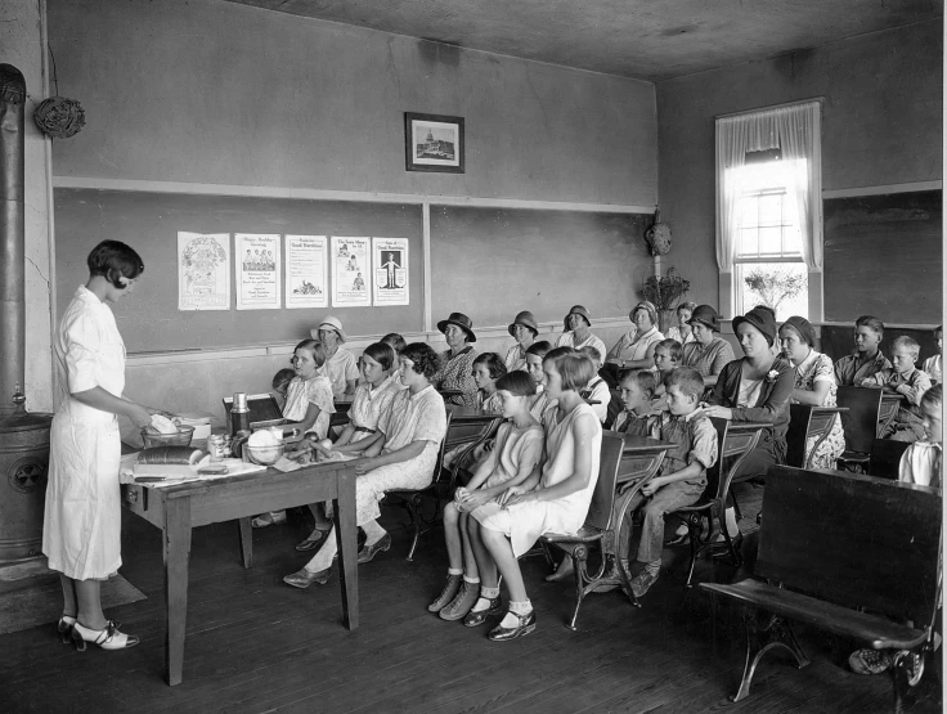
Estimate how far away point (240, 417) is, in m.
4.043
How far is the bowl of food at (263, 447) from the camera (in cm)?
360.9
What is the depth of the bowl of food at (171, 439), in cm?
377.7
